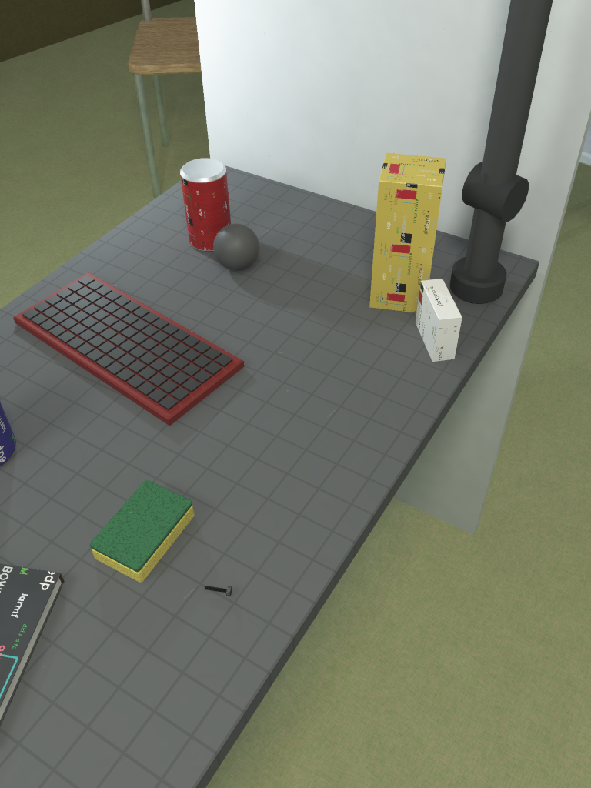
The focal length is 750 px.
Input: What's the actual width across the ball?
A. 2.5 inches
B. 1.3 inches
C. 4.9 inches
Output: A
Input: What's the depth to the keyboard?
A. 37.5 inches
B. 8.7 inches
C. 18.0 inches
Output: A
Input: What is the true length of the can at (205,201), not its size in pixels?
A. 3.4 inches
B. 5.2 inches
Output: B
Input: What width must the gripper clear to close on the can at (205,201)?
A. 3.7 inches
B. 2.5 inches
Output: B
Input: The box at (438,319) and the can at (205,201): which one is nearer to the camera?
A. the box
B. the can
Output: A
